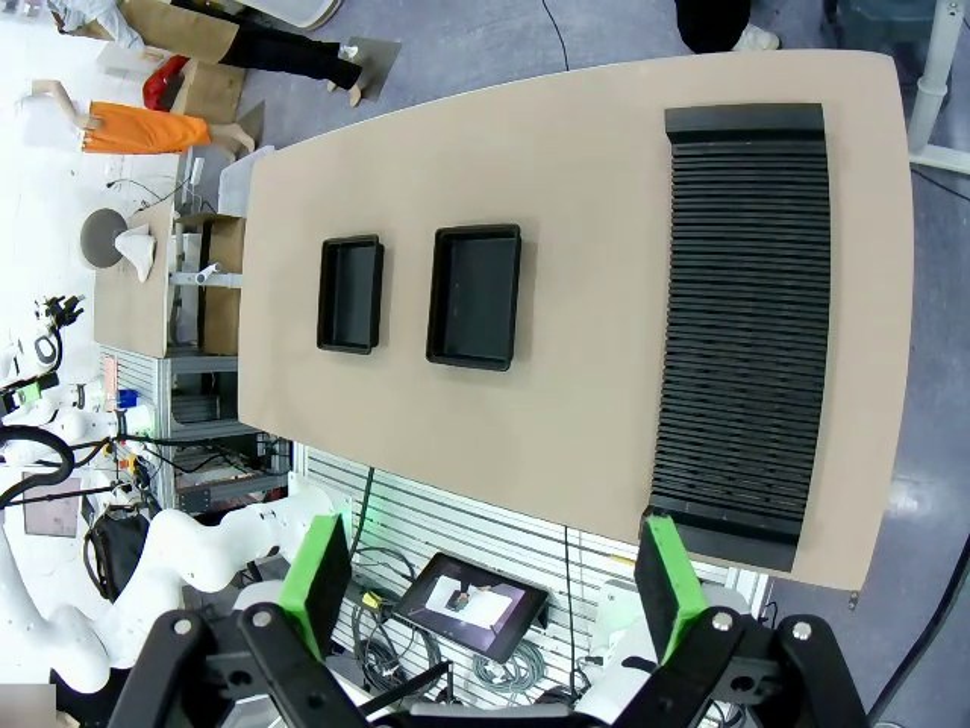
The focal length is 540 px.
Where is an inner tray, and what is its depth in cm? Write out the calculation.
Location: (476, 258)
Opposite edges: (468, 368), (479, 226)
Span in the image = sqrt((479 - 468)^2 + (368 - 226)^2) = 142 px
Physical span ≈ 19.2 cm
Distance from the camera = focal length * physical span / span in the image = 540 * 19.2 / 142 = 73.0 cm
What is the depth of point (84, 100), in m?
2.484
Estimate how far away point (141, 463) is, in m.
1.875
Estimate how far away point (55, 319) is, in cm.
159.0
